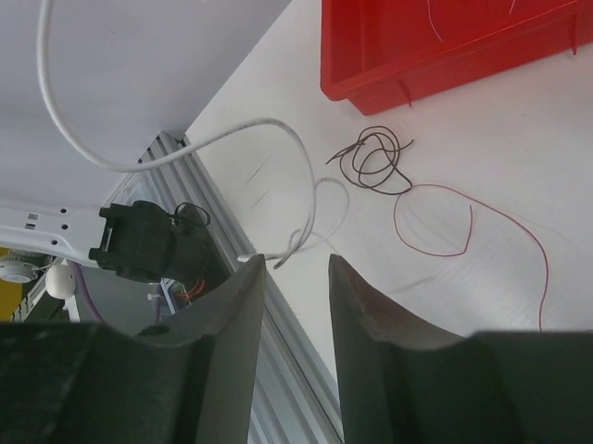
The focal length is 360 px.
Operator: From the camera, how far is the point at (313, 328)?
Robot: 39 centimeters.
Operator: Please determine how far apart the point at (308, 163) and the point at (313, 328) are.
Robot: 20 centimeters.
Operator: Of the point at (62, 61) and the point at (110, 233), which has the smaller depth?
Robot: The point at (110, 233).
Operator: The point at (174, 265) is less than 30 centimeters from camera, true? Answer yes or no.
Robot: No.
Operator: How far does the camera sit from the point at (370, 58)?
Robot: 45 centimeters.
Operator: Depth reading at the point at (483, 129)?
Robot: 35 centimeters.
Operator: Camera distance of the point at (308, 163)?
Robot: 45 centimeters.
